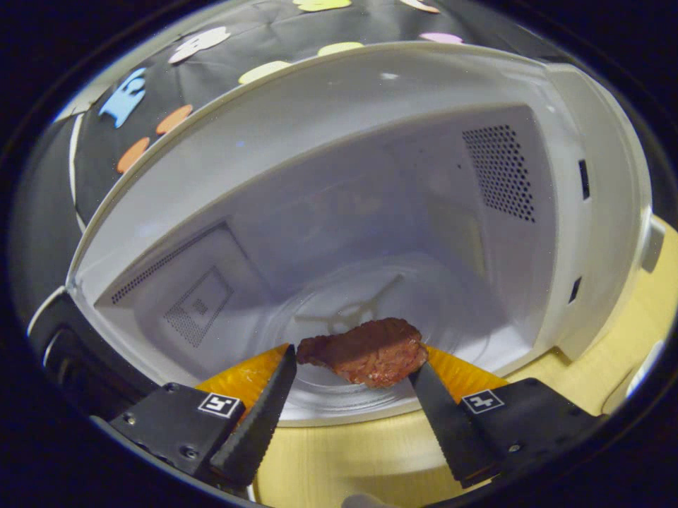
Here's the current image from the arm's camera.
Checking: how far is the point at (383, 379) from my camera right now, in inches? 3.9 in
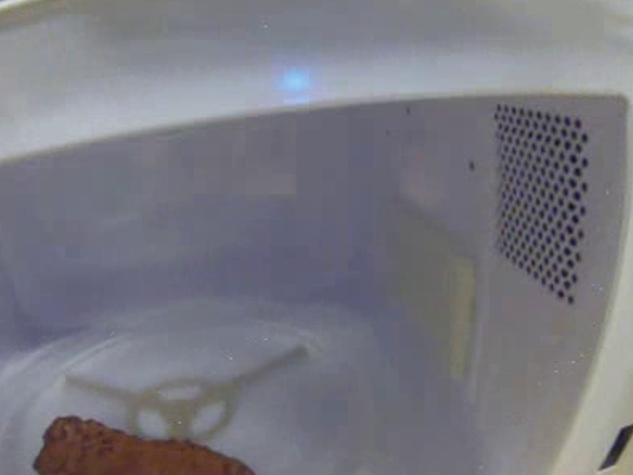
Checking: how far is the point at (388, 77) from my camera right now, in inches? 3.1 in
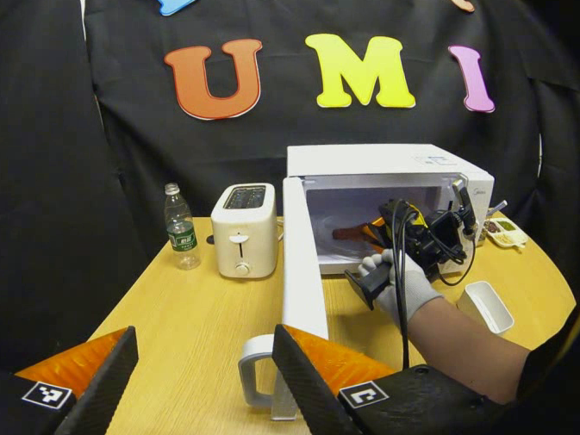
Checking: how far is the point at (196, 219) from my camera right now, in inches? 33.3 in
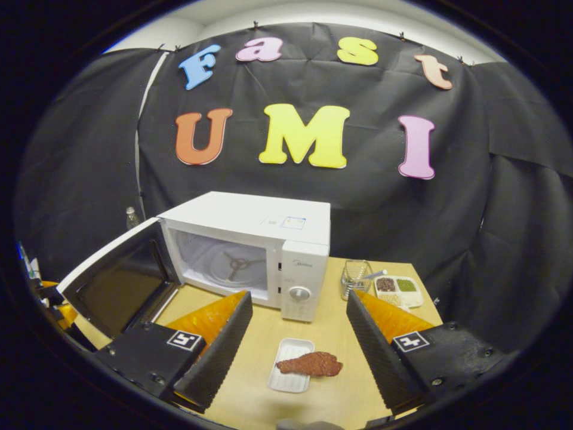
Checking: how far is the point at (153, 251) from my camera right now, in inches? 14.3 in
